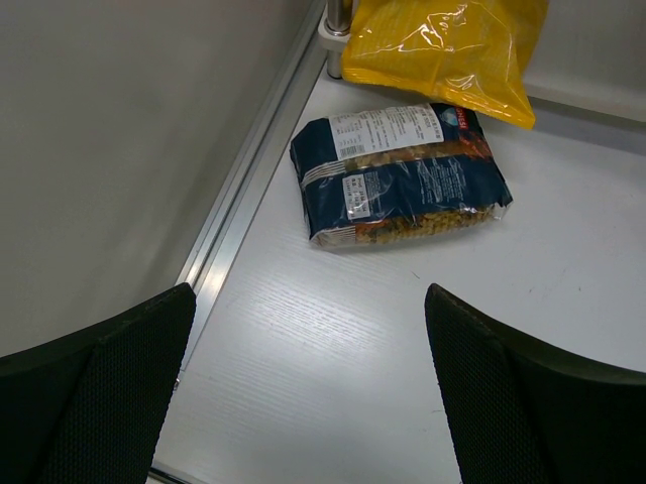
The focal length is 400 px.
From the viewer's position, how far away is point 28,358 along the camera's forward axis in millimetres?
81

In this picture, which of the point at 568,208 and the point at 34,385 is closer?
the point at 34,385

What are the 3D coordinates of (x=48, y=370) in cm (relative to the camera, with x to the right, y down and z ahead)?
(-5.2, 2.4, 7.5)

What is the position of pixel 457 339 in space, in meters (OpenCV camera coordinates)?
(0.036, 0.025, 0.106)

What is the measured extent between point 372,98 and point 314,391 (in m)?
0.322

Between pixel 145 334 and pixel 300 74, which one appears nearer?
pixel 145 334

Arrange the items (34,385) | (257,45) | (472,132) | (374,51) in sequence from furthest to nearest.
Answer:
(257,45) → (472,132) → (374,51) → (34,385)

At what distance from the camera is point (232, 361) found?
1.215ft

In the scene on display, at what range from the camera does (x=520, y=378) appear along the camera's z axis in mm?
71

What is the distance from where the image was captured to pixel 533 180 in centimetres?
42.6

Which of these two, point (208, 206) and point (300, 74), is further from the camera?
point (300, 74)

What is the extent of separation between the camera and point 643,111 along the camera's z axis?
1.235 feet

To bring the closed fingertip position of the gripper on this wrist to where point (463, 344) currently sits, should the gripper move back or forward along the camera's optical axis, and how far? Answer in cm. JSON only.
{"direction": "back", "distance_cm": 4.9}

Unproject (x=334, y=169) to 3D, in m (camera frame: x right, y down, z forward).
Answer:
(0.010, -0.069, 0.360)

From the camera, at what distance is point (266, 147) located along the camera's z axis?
0.438 meters

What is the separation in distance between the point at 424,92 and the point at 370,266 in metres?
0.171

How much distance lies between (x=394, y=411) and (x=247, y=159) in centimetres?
29.6

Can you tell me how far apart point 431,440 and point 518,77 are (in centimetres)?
32.6

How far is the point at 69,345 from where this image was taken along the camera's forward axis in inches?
3.53

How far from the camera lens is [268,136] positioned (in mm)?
442

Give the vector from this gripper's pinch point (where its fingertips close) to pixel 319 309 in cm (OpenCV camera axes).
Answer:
(0.3, 4.5, 23.5)

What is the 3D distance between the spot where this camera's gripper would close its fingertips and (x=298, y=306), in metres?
0.241

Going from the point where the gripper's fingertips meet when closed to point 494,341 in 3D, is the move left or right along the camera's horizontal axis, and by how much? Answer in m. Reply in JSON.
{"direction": "right", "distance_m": 0.044}

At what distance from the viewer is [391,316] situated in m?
0.384

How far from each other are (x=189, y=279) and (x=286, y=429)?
0.554 feet

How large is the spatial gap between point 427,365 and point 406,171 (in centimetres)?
18.1

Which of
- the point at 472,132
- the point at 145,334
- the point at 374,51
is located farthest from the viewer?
the point at 472,132
